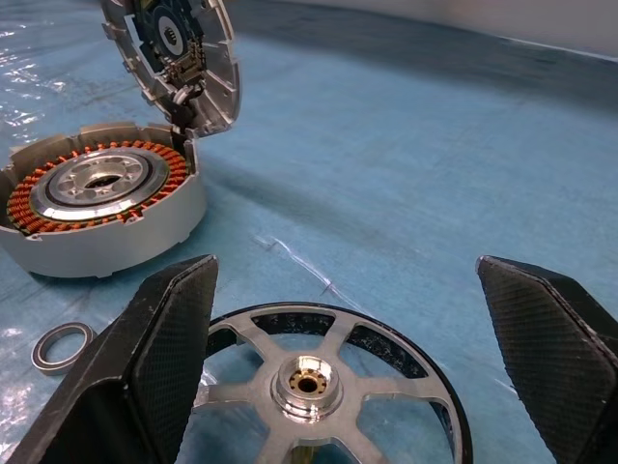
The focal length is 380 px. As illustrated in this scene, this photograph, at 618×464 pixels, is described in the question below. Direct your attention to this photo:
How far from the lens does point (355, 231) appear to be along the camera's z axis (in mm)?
191

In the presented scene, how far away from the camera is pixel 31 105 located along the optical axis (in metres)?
0.296

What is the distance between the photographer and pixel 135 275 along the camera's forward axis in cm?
17.1

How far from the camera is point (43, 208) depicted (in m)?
0.163

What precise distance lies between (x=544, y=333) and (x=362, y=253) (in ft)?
0.356

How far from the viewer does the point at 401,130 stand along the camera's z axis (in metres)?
0.266

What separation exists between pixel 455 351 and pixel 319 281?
0.061m

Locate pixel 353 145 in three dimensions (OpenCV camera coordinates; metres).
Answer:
(0.031, -0.058, 0.251)

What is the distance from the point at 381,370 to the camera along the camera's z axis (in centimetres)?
13.2

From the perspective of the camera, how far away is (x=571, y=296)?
73 millimetres

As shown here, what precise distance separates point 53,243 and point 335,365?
11.9cm

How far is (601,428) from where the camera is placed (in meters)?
0.061

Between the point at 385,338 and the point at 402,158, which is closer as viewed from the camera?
the point at 385,338

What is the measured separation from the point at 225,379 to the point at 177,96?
0.135 meters

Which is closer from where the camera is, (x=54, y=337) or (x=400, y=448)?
(x=400, y=448)

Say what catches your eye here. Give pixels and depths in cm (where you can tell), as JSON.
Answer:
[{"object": "spoked rotor", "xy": [314, 386], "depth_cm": 11.2}, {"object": "tiny loose metal ring", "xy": [61, 346]}]

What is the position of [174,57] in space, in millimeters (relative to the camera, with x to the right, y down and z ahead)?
(-63, -83, 176)

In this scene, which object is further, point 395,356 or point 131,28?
point 131,28
